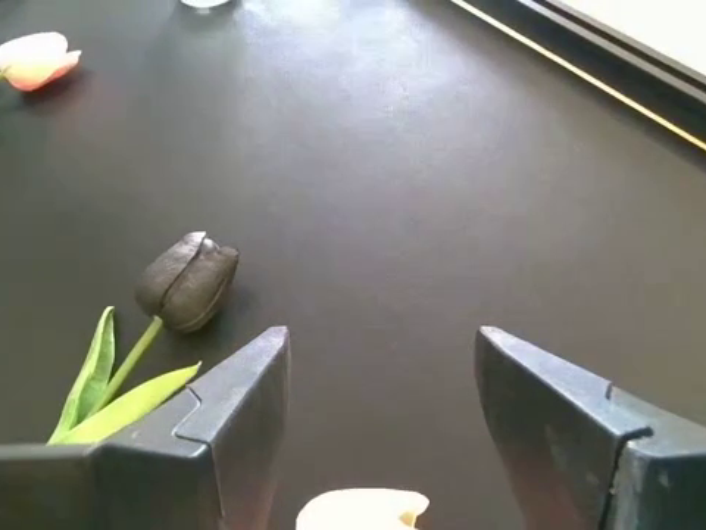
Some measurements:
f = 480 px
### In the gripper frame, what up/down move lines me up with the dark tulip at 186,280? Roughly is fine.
Down 2 cm.

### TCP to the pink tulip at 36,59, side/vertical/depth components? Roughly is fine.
Left 21 cm, then up 7 cm, then forward 24 cm.

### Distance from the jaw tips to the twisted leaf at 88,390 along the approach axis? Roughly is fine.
7 cm.

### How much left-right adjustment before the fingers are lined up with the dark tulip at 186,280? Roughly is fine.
Left 8 cm.

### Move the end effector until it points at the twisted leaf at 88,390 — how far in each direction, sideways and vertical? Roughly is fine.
Left 12 cm, then down 6 cm.

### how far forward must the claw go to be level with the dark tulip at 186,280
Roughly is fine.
9 cm.

